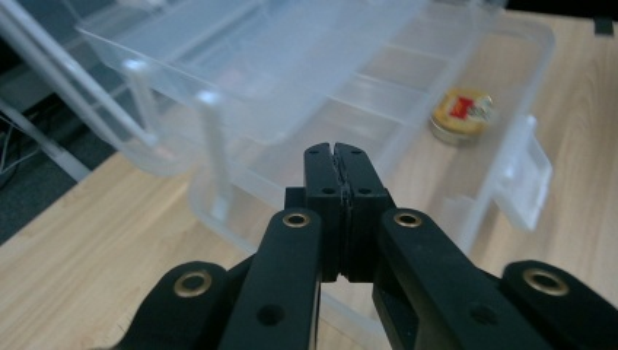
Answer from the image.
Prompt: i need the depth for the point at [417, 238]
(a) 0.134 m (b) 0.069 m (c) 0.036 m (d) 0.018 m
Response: b

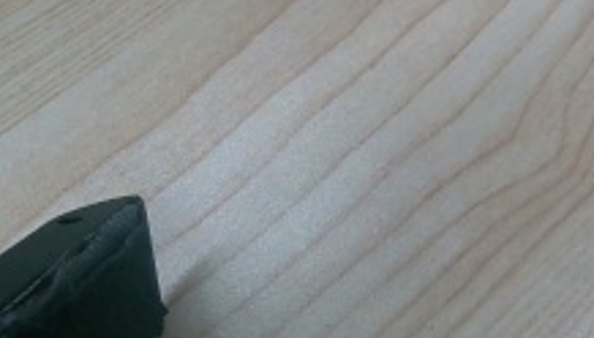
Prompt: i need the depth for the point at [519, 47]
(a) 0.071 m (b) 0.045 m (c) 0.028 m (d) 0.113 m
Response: d

